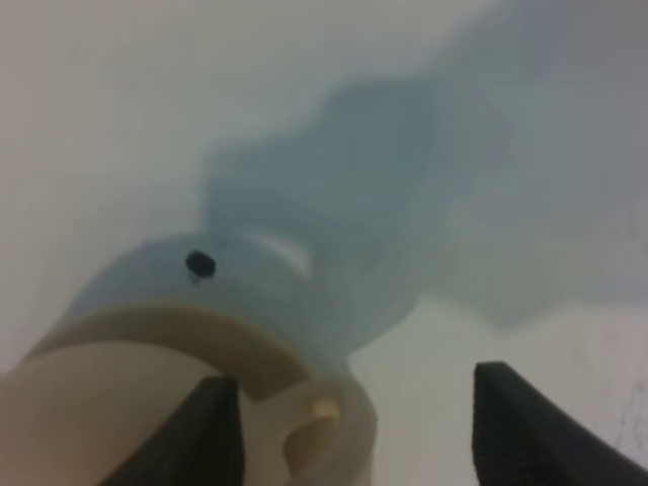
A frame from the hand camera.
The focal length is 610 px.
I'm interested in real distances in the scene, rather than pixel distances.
**Question:** how far apart the spot at x=207, y=91 and the spot at x=66, y=324
**Answer:** 0.078 meters

**Question:** What distance separates the spot at x=207, y=91 from the camera?
**Answer:** 0.172 meters

**Question:** Tell me how far into the scene the spot at x=553, y=332 sits, measured from the camera.
**Answer:** 0.175 meters

**Question:** How far does the spot at x=553, y=332 sit from the spot at x=320, y=55?
**Answer:** 0.101 meters

